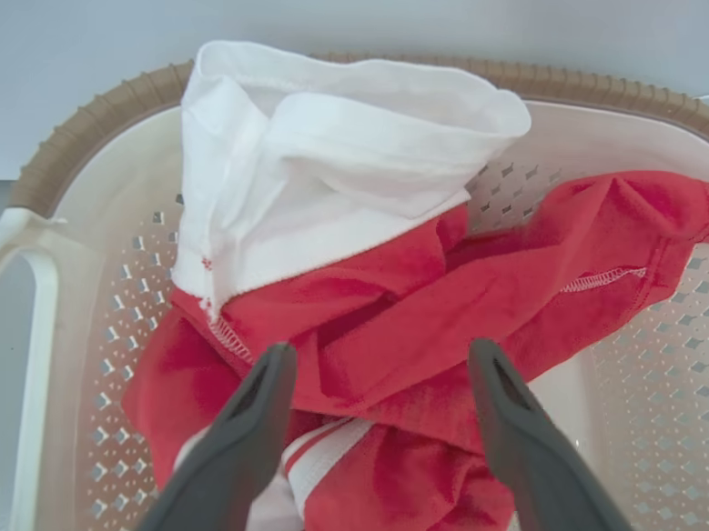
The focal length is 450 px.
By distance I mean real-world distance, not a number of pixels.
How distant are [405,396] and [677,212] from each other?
5.82 inches

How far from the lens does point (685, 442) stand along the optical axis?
20.8 cm

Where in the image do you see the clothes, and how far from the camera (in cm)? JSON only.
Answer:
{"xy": [407, 322], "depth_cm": 17.6}

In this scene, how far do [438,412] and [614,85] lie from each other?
0.157 metres

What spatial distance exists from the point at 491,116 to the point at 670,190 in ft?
0.299

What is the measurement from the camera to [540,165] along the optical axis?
0.693 feet

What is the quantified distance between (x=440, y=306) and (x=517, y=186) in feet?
0.293

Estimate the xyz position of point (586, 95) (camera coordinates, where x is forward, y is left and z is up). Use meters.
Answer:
(0.187, -0.101, 0.074)

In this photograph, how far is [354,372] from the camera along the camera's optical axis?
173 millimetres

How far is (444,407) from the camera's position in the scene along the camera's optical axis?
0.167 meters

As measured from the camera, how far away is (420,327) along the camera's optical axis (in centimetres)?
17.5

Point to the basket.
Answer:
[679,376]

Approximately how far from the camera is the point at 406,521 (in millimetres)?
151

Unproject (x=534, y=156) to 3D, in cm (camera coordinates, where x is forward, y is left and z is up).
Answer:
(20.8, -8.7, 5.2)

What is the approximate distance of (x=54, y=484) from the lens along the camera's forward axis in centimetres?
13.5

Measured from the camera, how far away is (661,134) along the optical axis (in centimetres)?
19.3
